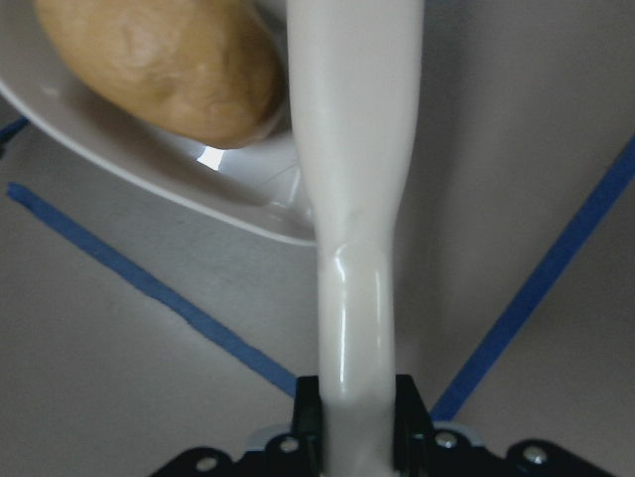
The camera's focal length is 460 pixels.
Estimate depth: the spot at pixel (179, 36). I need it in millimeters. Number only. 158
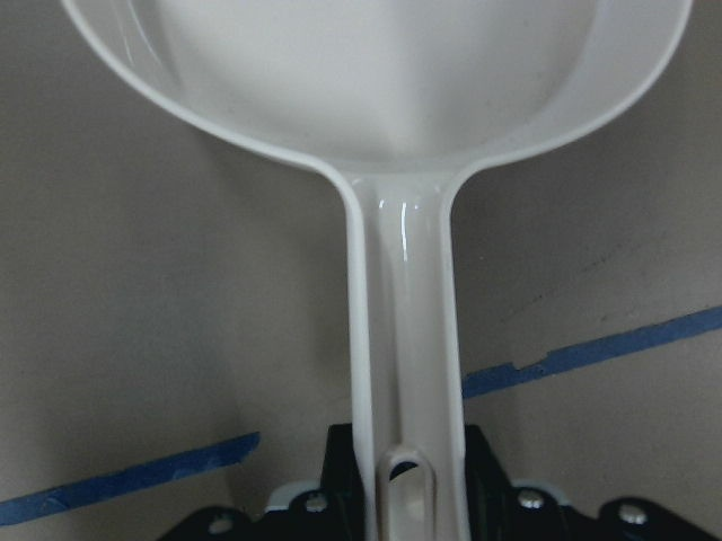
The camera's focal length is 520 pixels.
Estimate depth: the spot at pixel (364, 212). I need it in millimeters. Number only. 154
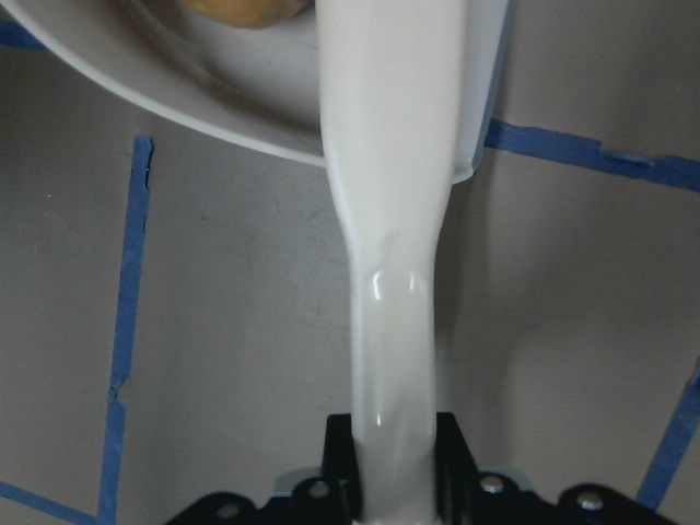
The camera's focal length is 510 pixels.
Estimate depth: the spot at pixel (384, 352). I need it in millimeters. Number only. 139
